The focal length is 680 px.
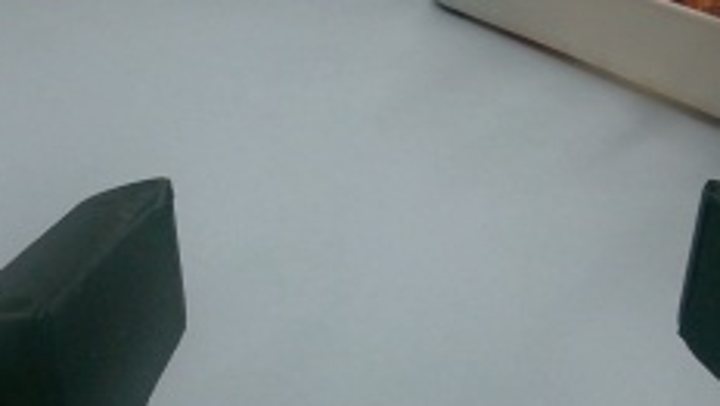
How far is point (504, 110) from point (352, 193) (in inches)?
4.11

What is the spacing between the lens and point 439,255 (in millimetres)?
254

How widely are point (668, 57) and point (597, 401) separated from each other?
0.661 feet

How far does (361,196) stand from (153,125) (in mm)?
104

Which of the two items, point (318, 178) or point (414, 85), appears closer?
point (318, 178)

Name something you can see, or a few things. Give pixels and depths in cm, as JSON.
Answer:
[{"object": "bin", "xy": [603, 23], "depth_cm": 34.7}]

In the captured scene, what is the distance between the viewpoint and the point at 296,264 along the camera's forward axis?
0.808 feet

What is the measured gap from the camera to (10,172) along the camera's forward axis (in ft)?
0.91

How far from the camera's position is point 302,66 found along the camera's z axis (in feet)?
1.19

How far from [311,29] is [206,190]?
0.516 ft

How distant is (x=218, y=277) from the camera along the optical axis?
0.24 m

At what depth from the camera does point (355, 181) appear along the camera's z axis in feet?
0.94

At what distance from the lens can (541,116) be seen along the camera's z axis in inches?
13.25

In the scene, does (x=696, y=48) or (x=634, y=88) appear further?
(x=634, y=88)

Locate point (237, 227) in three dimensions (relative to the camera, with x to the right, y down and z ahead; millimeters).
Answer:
(-47, 10, 261)

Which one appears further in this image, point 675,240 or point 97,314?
point 675,240

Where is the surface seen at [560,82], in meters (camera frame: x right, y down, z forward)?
(0.108, -0.065, 0.364)

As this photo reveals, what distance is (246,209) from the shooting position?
0.881 feet
